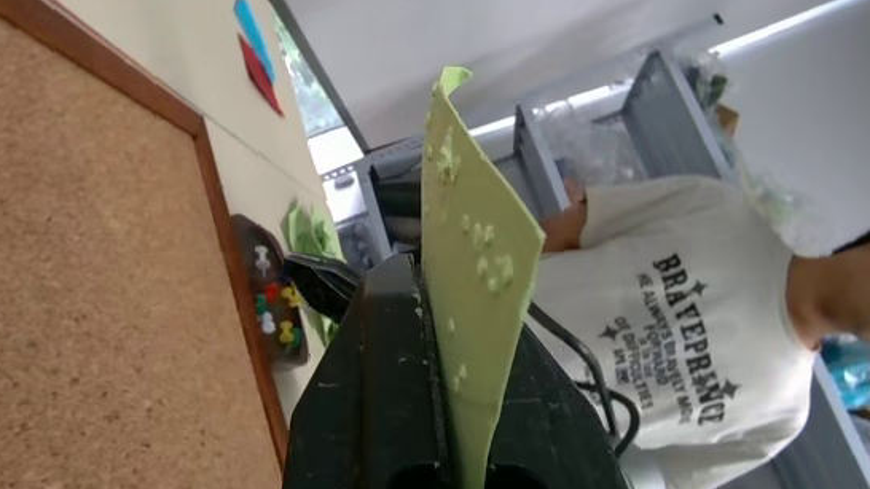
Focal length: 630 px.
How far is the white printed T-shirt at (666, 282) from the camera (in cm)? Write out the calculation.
True span ~ 46.0 cm
Endpoints: (603, 188), (779, 450)
Span in pixels = sqrt((779 - 603)**2 + (450 - 188)**2) = 316 px
Distance = focal length * true span / span in pixels = 630 * 46.0 / 316 = 91.7 cm
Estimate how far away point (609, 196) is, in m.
0.974
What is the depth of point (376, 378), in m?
0.067
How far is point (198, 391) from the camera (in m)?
0.250
